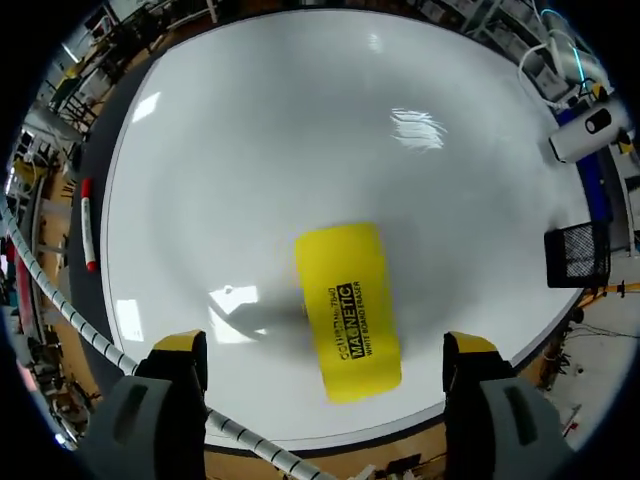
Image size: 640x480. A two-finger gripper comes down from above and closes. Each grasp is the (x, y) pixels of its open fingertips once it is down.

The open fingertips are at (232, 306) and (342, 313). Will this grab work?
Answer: No

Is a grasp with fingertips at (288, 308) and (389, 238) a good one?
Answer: Yes

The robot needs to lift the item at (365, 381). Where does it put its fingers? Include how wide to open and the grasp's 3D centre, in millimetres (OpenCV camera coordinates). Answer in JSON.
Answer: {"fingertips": [[294, 325], [399, 301]], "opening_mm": 72, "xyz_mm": [15, 46, 132]}

